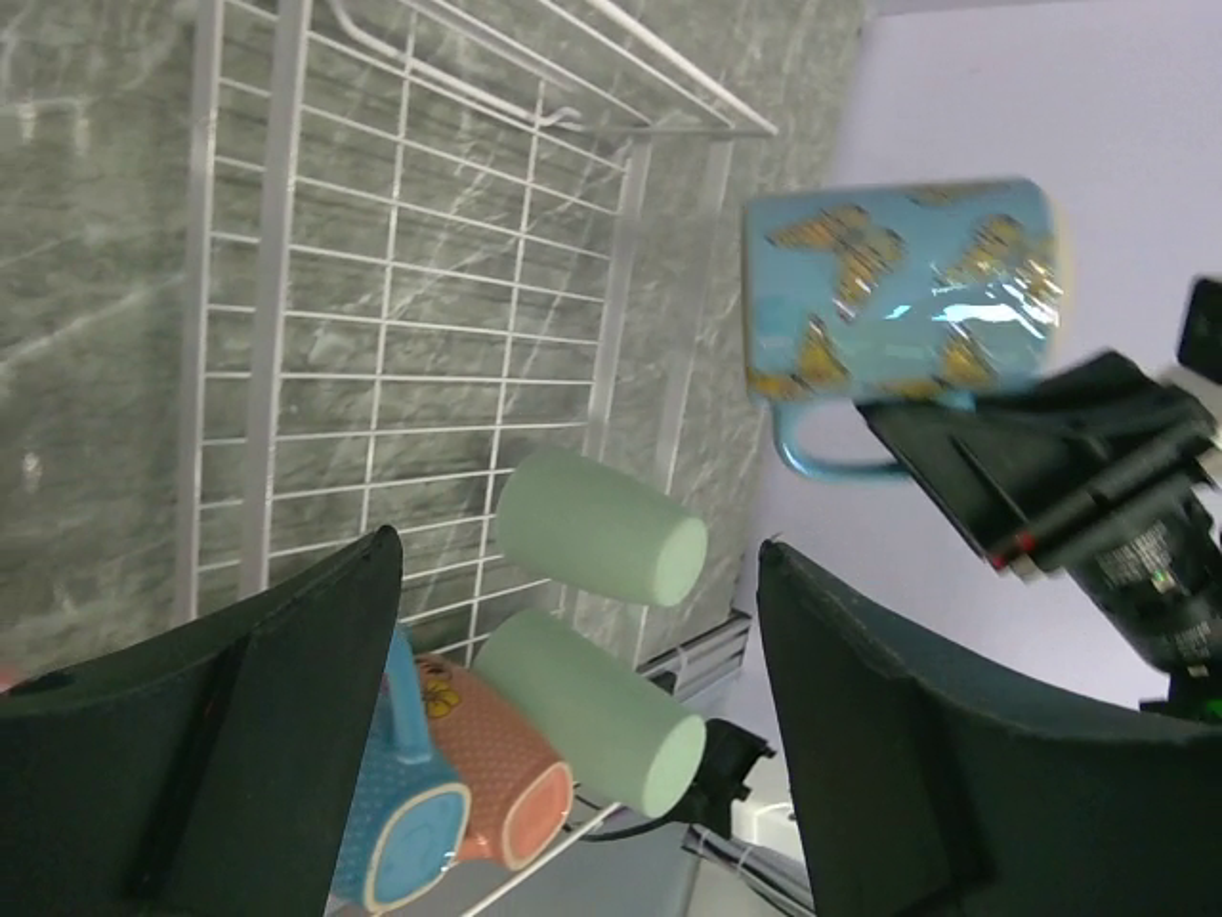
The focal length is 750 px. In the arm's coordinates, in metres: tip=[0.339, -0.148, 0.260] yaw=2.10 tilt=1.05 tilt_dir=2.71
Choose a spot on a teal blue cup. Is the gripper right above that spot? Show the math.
Teal blue cup: pixel (905, 291)
Spot straight below the gripper: (72, 373)
Gap right in the image ≈ 0.184 m
Gap up in the image ≈ 0.033 m
Image right, in the arm's axes = (cos(yaw), sin(yaw)) = (cos(2.10), sin(2.10)) = (-0.505, 0.863)
Image up, in the arm's axes = (-sin(yaw), cos(yaw)) = (-0.863, -0.505)
Move = gap right * image right + gap up * image up = 0.184 * (-0.505, 0.863) + 0.033 * (-0.863, -0.505) = (-0.121, 0.142) m
Target = tip + move = (0.339, -0.148) + (-0.121, 0.142) = (0.218, -0.006) m
Distance to move = sqrt((-0.121)^2 + 0.142^2) = 0.187 m
Lined up (within 0.02 m)? 0.187 >= 0.02, so no
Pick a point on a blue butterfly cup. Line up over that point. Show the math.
Blue butterfly cup: pixel (405, 830)
Spot straight below the gripper: (72, 373)
Gap right in the image ≈ 0.024 m
Gap up in the image ≈ -0.160 m
Image right, in the arm's axes = (cos(yaw), sin(yaw)) = (cos(2.10), sin(2.10)) = (-0.505, 0.863)
Image up, in the arm's axes = (-sin(yaw), cos(yaw)) = (-0.863, -0.505)
Move = gap right * image right + gap up * image up = 0.024 * (-0.505, 0.863) + (-0.160) * (-0.863, -0.505) = (0.126, 0.102) m
Target = tip + move = (0.339, -0.148) + (0.126, 0.102) = (0.465, -0.046) m
Distance to move = sqrt(0.126^2 + 0.102^2) = 0.162 m
Lined up to begin with (within 0.02 m)? 0.162 >= 0.02, so no
